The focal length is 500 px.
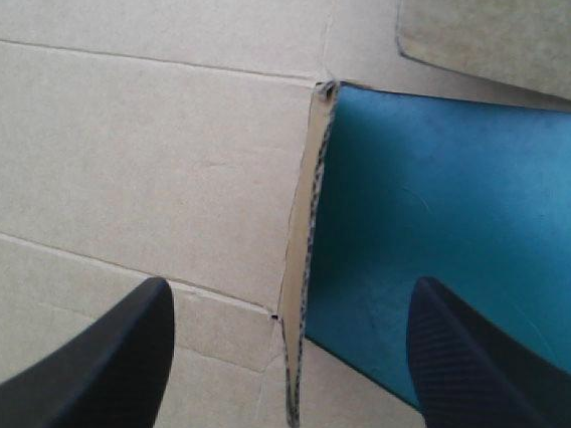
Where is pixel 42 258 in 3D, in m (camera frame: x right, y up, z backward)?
(-0.124, -0.023, -0.257)

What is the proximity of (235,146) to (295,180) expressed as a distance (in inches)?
1.21

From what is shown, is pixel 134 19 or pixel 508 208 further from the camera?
pixel 134 19

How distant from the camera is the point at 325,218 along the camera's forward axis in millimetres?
205

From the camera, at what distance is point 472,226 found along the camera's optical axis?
18.6 cm

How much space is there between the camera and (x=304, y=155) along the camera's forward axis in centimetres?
20.0

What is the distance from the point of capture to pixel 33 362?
0.266 meters

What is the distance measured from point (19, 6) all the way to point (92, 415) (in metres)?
0.237

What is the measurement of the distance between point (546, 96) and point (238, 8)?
0.408 ft

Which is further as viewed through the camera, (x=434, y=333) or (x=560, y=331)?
(x=560, y=331)

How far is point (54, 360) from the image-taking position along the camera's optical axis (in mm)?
84

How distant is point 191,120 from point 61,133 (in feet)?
0.238

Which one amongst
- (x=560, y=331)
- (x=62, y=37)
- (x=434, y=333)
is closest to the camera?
(x=434, y=333)

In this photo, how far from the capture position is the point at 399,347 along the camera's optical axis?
200 millimetres

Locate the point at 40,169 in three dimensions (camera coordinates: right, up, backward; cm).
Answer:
(-12.4, 2.3, -25.1)

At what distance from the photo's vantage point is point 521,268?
18.3 centimetres

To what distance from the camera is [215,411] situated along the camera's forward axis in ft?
0.762

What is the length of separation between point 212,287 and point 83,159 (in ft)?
0.295

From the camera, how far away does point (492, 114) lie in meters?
0.180

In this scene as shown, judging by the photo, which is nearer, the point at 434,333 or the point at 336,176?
the point at 434,333

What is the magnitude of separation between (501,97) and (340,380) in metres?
0.127

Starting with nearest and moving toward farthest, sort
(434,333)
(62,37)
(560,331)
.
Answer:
(434,333), (560,331), (62,37)

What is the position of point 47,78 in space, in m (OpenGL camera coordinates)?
(-0.117, 0.067, -0.243)
